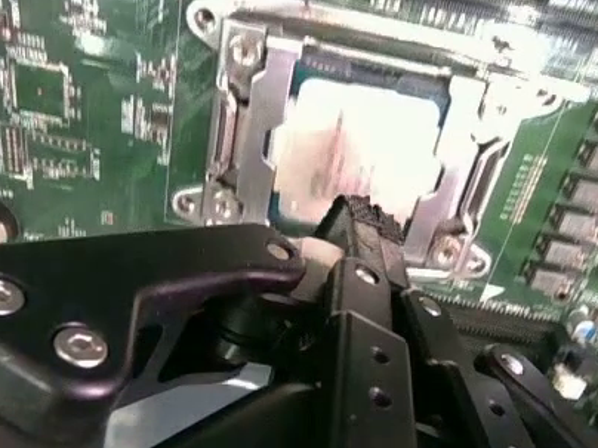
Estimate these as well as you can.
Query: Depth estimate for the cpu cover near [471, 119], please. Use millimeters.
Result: 160
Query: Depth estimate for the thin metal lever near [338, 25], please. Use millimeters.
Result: 156
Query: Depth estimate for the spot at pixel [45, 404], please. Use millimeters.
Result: 64
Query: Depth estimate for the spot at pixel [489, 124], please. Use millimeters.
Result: 161
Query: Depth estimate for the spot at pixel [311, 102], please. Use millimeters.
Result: 160
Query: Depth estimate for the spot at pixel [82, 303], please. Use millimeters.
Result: 75
